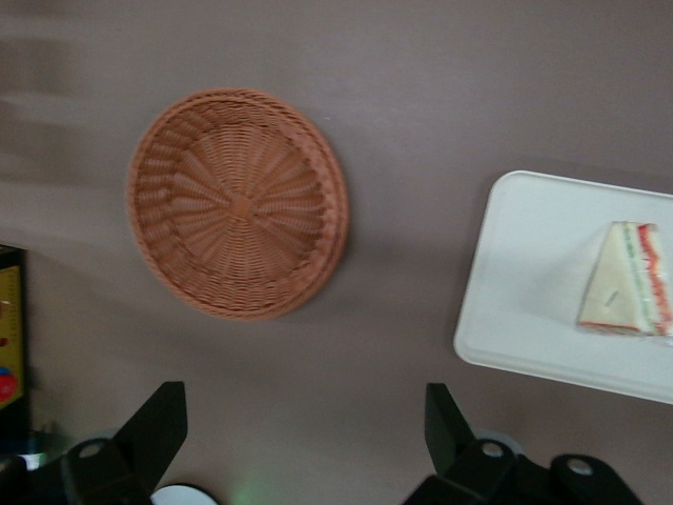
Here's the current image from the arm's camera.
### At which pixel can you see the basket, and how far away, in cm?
column 240, row 202, 55 centimetres

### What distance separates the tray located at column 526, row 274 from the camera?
roughly 53 centimetres

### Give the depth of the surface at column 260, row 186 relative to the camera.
roughly 54 centimetres

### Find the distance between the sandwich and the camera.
roughly 52 centimetres

